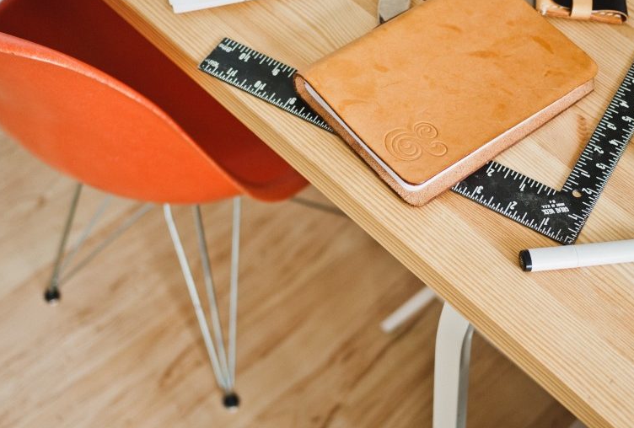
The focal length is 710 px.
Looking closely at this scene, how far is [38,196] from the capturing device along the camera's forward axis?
1.54 meters

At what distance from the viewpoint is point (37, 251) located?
1471mm

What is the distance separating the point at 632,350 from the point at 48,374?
1073mm

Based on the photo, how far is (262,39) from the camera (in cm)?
81

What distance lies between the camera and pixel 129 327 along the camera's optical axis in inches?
55.1

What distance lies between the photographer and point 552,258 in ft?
2.20

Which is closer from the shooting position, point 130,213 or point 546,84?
point 546,84

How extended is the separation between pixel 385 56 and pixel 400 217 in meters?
0.17

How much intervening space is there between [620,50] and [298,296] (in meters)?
0.82

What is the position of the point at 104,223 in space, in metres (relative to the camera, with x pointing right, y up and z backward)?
(-0.45, -0.02, -1.52)

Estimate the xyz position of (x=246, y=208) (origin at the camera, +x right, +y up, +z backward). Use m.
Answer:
(-0.16, 0.01, -1.56)

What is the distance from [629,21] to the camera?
852 mm

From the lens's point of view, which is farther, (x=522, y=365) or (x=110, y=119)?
(x=110, y=119)

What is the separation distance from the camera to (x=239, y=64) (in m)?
0.79

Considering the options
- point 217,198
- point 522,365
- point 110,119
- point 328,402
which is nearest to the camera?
point 522,365

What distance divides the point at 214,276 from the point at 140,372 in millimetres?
245

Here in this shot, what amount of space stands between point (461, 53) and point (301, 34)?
18 centimetres

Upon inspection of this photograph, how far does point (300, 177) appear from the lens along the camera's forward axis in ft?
3.44

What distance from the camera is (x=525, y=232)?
700mm

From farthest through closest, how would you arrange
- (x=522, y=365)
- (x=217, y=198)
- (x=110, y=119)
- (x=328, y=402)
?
(x=328, y=402) → (x=217, y=198) → (x=110, y=119) → (x=522, y=365)

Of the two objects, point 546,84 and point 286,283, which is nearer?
point 546,84

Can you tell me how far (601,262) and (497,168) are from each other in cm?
14

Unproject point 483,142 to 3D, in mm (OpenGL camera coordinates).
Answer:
(165, 70, -702)
